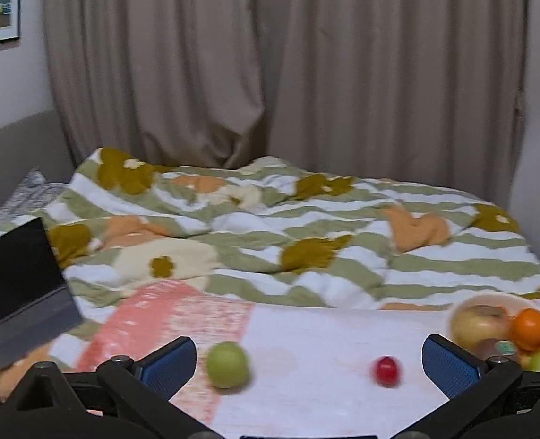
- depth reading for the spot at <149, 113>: 1427 mm
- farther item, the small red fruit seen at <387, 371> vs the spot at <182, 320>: the spot at <182, 320>
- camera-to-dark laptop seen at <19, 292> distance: 768 mm
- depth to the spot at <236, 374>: 347 mm
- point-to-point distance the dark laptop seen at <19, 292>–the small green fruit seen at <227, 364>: 767 mm
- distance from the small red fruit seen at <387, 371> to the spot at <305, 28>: 1311 mm
